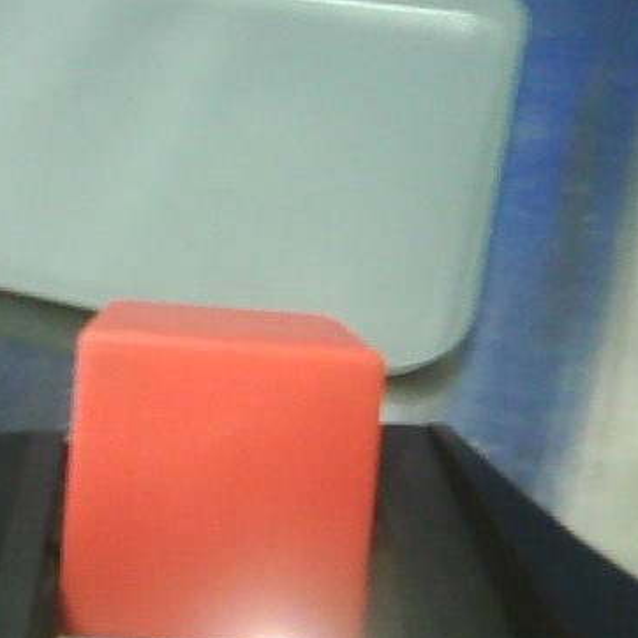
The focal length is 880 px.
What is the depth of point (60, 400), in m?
0.331
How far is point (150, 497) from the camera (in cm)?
9.3
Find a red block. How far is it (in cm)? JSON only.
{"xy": [226, 430], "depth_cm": 9.3}
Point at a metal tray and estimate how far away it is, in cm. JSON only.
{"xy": [73, 122], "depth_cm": 41.9}
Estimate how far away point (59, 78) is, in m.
0.440
